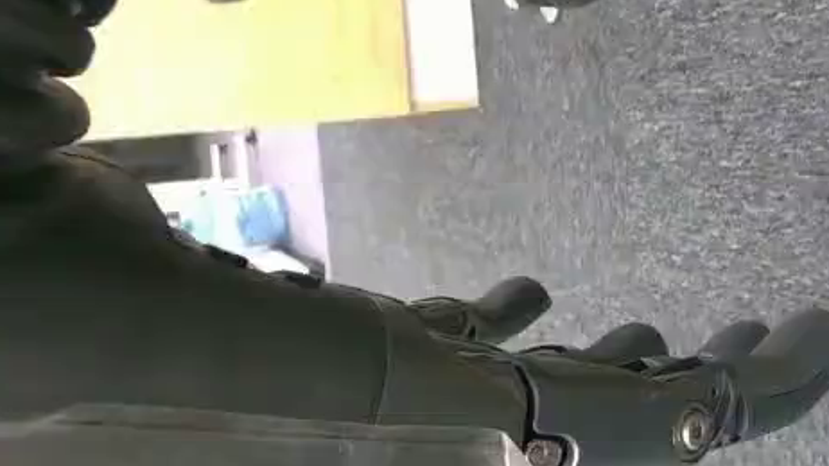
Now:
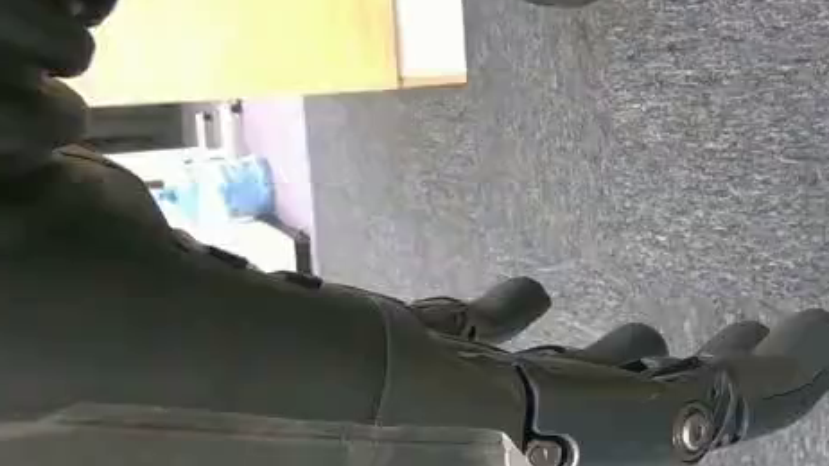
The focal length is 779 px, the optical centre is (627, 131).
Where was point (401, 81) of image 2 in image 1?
[413, 107]
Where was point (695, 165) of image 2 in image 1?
[709, 184]
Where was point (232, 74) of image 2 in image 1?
[245, 103]
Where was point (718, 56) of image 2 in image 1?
[730, 73]
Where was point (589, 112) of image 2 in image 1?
[601, 133]
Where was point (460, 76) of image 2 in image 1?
[472, 100]
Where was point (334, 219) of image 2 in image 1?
[348, 247]
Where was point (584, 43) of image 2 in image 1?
[595, 65]
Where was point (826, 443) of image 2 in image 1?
out of view
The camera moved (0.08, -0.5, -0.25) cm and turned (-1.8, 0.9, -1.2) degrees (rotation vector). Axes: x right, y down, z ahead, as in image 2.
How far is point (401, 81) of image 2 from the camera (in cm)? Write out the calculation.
In image 1: (413, 107)
Lens distortion: small
Without the rotation = (413, 107) rotated by (1.8, -0.9, 1.2) degrees = (400, 78)
Shift in y = 78 - 81 = -3 px, too small to triangulate
Estimated depth ≈ 138.1 cm
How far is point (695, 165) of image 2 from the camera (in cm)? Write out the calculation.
In image 1: (709, 184)
Lens distortion: small
Without the rotation = (709, 184) rotated by (1.8, -0.9, 1.2) degrees = (696, 161)
Shift in y = 161 - 165 = -4 px, too small to triangulate
Estimated depth ≈ 91.1 cm
